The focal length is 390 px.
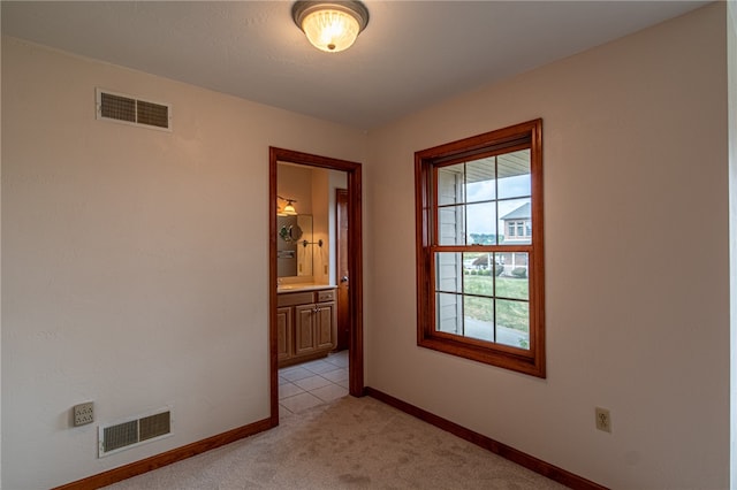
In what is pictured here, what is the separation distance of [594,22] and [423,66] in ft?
2.92

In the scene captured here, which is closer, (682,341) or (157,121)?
(682,341)

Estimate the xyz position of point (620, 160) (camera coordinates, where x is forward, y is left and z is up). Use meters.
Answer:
(2.02, -1.31, 0.44)

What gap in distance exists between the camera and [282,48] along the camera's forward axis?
6.90 ft

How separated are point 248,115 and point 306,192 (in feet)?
8.09

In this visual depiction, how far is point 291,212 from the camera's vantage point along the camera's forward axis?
5.05 metres

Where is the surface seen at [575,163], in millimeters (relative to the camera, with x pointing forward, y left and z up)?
(2189, -1170, 460)

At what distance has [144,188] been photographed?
93.7 inches

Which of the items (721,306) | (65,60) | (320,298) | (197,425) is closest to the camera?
(721,306)

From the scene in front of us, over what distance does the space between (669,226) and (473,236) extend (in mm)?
1206

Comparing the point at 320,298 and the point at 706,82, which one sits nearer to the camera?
the point at 706,82

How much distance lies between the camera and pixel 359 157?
357cm

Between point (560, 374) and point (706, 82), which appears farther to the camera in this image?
point (560, 374)

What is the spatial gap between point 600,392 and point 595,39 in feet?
6.17

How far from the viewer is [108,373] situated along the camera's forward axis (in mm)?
2238

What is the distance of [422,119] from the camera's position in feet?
10.1

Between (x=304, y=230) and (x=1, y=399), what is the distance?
3552mm

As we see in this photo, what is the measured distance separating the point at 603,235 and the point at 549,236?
294mm

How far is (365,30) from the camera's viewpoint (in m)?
1.94

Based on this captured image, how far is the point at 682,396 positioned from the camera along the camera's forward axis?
1818 millimetres

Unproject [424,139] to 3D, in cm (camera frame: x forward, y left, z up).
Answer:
(306, -44, 83)

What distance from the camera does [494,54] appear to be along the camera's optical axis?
2.20 meters

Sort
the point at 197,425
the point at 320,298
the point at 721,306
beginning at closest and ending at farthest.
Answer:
the point at 721,306, the point at 197,425, the point at 320,298
